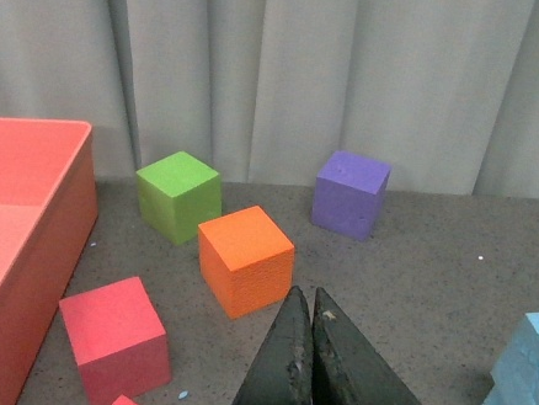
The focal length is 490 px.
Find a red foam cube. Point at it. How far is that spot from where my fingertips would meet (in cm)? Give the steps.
Where the fingertips would meet: at (305, 305), depth ~ 10.2 cm
Red foam cube: at (112, 323), depth ~ 33.0 cm
Forward = object depth - fingertip depth = 33.0 - 10.2 = 22.8 cm
Right of the fingertips ~ -10.7 cm
Down from the fingertips ~ 5.3 cm
Distance = sqrt(forward**2 + right**2 + down**2) = sqrt(22.8**2 + (-10.7)**2 + 5.3**2) = 25.7 cm
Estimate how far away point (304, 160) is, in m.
0.559
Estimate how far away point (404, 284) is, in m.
0.462
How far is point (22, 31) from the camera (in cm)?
48.2
